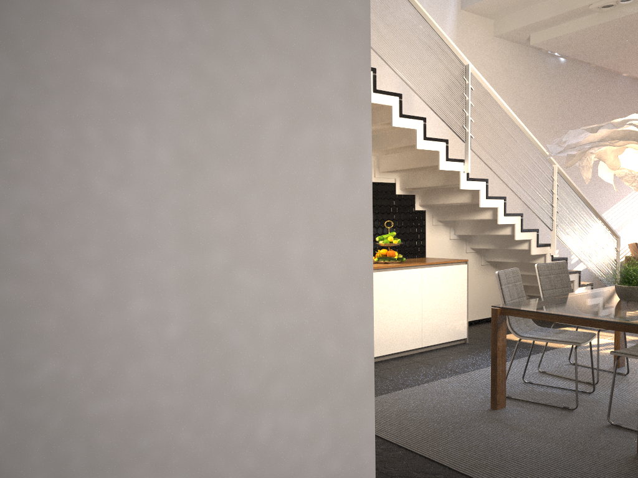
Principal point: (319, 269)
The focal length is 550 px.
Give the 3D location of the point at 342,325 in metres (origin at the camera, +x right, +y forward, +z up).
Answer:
(0.02, 0.39, -0.04)

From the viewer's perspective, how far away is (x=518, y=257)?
6496 millimetres

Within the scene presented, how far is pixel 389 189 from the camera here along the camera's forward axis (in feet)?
19.3

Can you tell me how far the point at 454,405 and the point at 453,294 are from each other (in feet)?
6.58

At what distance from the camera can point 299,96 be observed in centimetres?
36

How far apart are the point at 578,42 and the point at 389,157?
307 centimetres

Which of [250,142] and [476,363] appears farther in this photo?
[476,363]

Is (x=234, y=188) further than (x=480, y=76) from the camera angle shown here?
No

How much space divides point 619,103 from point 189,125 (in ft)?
32.8

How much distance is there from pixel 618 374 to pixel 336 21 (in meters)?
4.94

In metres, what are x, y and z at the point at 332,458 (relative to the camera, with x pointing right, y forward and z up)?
(0.01, 0.39, -0.13)

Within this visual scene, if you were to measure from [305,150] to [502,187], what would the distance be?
7.15m

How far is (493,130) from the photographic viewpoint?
17.7 feet

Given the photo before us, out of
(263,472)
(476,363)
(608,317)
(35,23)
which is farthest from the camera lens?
(476,363)

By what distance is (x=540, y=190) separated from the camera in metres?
5.90

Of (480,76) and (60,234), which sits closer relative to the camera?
(60,234)

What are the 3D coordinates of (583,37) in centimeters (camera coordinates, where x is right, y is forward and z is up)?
(312, 650, 273)

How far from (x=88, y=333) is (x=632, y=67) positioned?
9270 mm

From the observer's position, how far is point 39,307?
0.90ft

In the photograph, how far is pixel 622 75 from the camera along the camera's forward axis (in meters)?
8.68

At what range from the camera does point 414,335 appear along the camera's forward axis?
17.6 feet

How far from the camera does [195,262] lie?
12.7 inches

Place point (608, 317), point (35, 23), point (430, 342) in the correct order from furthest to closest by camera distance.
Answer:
point (430, 342)
point (608, 317)
point (35, 23)
